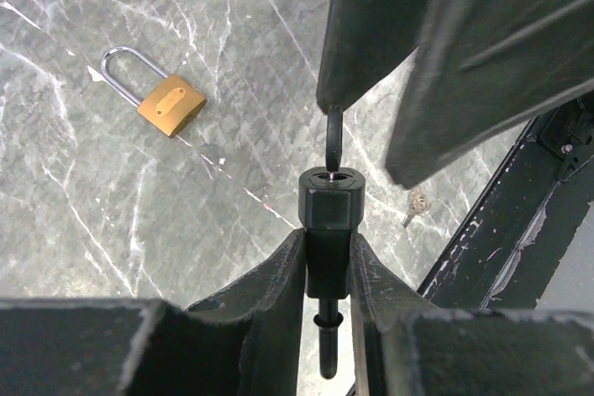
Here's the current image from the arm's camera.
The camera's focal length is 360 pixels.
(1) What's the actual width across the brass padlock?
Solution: 4.8 cm.
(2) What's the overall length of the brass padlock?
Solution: 11.9 cm.
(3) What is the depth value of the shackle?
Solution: 38.7 cm.
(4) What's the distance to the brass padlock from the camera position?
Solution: 37.9 cm.
